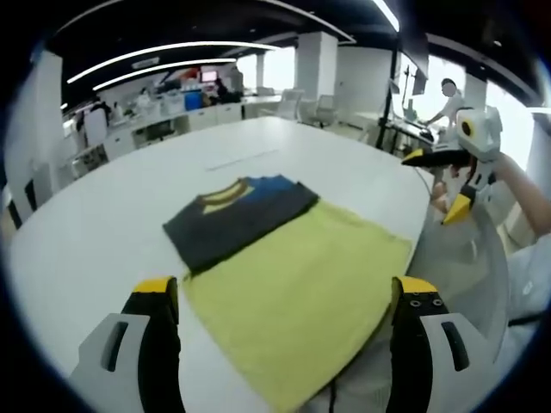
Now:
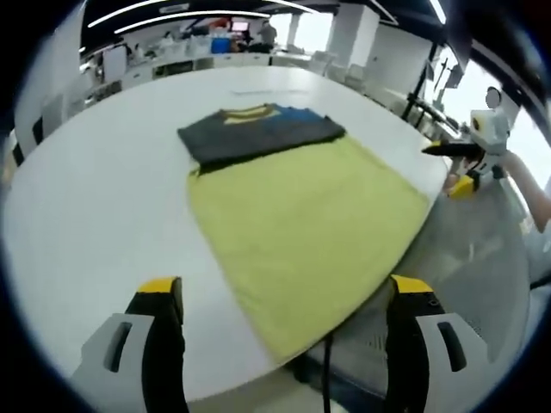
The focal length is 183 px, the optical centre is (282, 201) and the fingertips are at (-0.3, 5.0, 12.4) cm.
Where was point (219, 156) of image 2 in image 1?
[205, 258]
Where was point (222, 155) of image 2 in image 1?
[208, 256]
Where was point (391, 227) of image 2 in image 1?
[374, 285]
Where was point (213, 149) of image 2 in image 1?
[198, 249]
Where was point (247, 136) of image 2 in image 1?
[226, 227]
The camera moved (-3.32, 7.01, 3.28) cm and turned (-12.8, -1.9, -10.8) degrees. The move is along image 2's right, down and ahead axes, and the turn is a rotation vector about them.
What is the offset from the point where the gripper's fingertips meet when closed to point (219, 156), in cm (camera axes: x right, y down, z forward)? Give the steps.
In image 1: (205, 258)
Lens distortion: too large to triangulate
Depth by eye ≈ 25.2 cm
Right of the camera ≈ -9.4 cm
Down from the camera ≈ -6.7 cm
Offset = (right, down, depth) - fingertips = (-9.4, -6.7, 25.2) - (-0.3, 5.0, 12.4) = (-9.1, -11.7, 12.8) cm
Would the fingertips close on that exact spot? no
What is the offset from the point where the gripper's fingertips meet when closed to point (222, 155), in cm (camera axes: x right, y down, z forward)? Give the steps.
In image 1: (208, 256)
Lens distortion: too large to triangulate
Depth by eye ≈ 25.5 cm
Right of the camera ≈ -9.0 cm
Down from the camera ≈ -6.9 cm
Offset = (right, down, depth) - fingertips = (-9.0, -6.9, 25.5) - (-0.3, 5.0, 12.4) = (-8.7, -11.9, 13.1) cm
Would the fingertips close on that exact spot? no
